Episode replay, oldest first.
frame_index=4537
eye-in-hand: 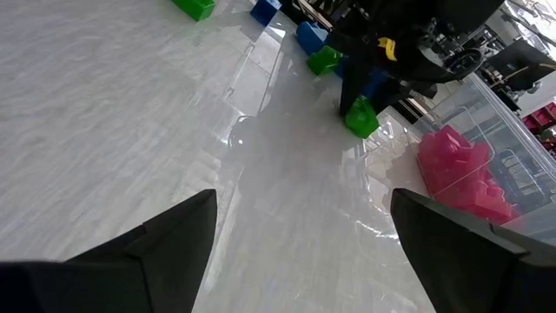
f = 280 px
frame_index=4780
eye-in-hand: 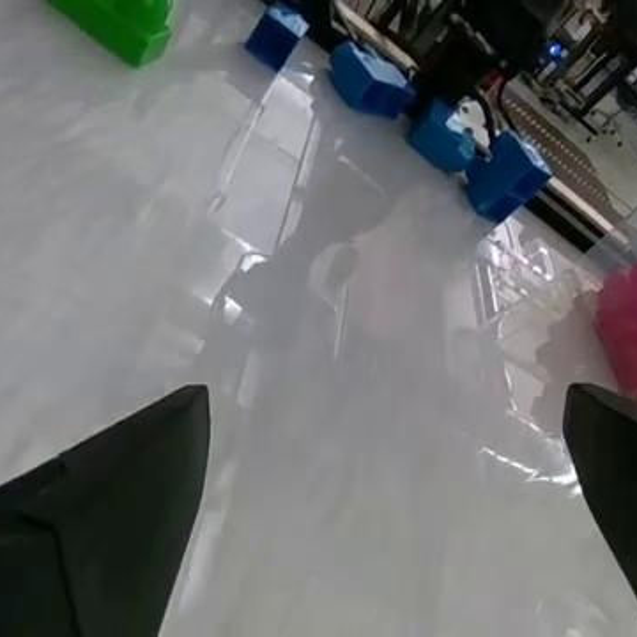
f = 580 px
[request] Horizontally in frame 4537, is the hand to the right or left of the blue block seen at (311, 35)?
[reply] left
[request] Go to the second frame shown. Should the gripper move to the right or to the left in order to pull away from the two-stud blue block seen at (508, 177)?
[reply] left
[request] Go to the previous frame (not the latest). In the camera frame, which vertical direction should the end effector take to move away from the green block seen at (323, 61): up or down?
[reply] down
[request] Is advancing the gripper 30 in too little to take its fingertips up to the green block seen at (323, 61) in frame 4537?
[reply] No.
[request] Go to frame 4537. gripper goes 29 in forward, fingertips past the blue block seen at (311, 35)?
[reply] Yes.
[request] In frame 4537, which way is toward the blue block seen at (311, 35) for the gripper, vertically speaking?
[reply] up
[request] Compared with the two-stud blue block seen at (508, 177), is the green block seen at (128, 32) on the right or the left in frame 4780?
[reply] left
